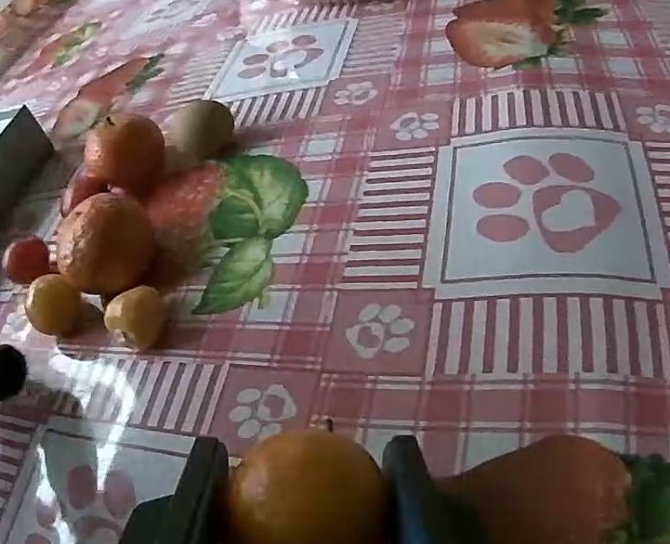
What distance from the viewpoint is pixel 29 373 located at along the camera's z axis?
7.82 inches

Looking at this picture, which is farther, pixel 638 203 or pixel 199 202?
pixel 199 202

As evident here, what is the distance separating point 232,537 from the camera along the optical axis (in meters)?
0.09

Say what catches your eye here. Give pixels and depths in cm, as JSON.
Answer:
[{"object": "orange", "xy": [304, 515], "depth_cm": 9.3}]

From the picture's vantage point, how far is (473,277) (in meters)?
0.17

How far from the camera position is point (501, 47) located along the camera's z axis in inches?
9.54

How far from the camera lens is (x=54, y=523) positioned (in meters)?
0.15

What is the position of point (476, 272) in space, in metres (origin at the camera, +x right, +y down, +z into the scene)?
(0.042, 0.000, 0.168)

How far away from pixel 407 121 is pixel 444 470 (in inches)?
5.64

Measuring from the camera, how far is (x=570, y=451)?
0.13 meters

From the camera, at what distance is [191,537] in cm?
7.9

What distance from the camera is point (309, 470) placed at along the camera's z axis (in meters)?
0.10

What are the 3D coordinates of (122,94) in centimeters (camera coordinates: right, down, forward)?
(-13.2, -11.4, 33.2)

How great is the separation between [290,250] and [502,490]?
108 millimetres

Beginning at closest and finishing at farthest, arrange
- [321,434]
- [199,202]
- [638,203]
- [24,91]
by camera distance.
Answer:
1. [321,434]
2. [638,203]
3. [199,202]
4. [24,91]

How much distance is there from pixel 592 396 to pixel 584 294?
0.105ft

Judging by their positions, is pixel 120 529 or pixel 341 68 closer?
pixel 120 529
